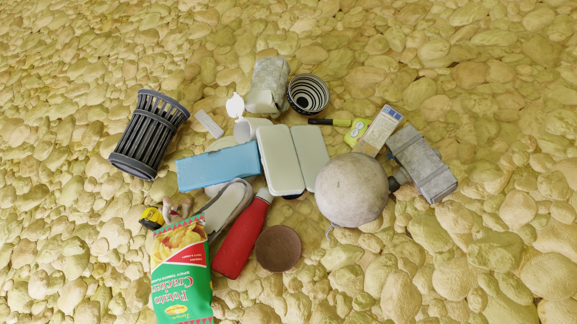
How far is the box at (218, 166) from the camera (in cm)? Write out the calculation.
Opposite edges: (177, 176), (260, 156)
Actual span across the view ≈ 22.5 cm
Span in the image = sqrt((260 - 177)^2 + (176 - 156)^2) = 85 px
Focal length ≈ 410 px
Distance from the camera = focal length * actual span / span in the image = 410 * 22.5 / 85 = 108.5 cm
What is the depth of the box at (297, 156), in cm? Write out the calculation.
Opposite edges: (260, 157), (329, 157)
Actual span across the view ≈ 17.8 cm
Span in the image = 329 - 260 = 69 px
Distance from the camera = focal length * actual span / span in the image = 410 * 17.8 / 69 = 105.8 cm
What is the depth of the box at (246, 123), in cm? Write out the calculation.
Opposite edges: (234, 92), (271, 125)
Actual span across the view ≈ 13.7 cm
Span in the image = sqrt((271 - 234)^2 + (125 - 92)^2) = 50 px
Distance from the camera = focal length * actual span / span in the image = 410 * 13.7 / 50 = 112.3 cm
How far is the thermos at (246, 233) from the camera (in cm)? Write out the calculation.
Opposite edges: (268, 190), (221, 274)
Actual span across the view ≈ 24.1 cm
Span in the image = sqrt((268 - 221)^2 + (274 - 190)^2) = 96 px
Distance from the camera = focal length * actual span / span in the image = 410 * 24.1 / 96 = 102.9 cm
